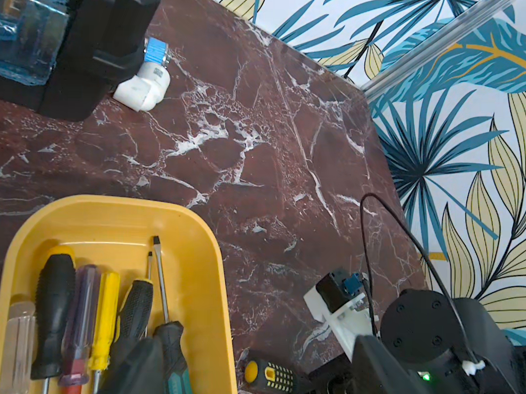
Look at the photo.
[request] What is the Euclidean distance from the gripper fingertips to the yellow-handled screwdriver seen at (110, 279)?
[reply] 23.1 cm
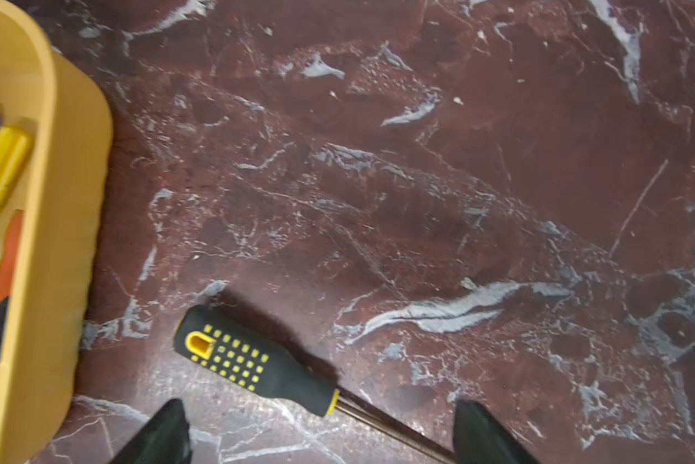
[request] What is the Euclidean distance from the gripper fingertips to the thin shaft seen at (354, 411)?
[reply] 13.3 cm
